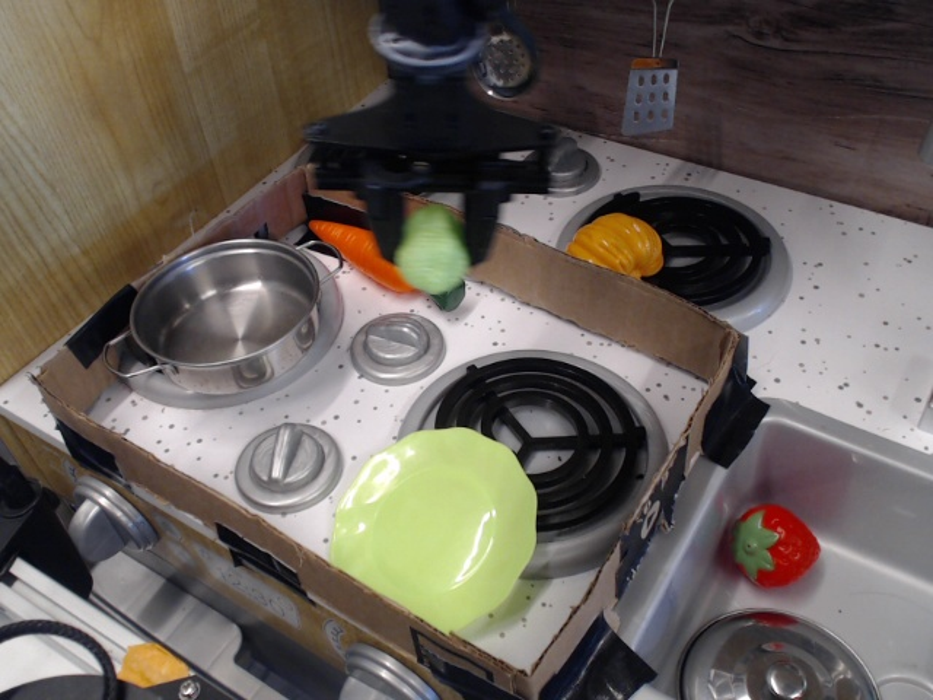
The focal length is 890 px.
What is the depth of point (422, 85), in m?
0.324
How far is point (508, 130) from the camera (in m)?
0.354
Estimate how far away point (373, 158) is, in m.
0.369
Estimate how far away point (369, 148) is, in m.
0.349
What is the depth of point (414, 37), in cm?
30.8
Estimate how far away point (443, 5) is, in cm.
29.4
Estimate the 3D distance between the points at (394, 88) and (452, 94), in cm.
2.1
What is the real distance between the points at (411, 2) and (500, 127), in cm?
7.1
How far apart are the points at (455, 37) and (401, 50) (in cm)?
1.9
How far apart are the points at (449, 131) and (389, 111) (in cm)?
2.4
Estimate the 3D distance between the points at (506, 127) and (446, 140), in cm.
2.8
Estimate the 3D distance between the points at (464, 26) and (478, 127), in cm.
5.0
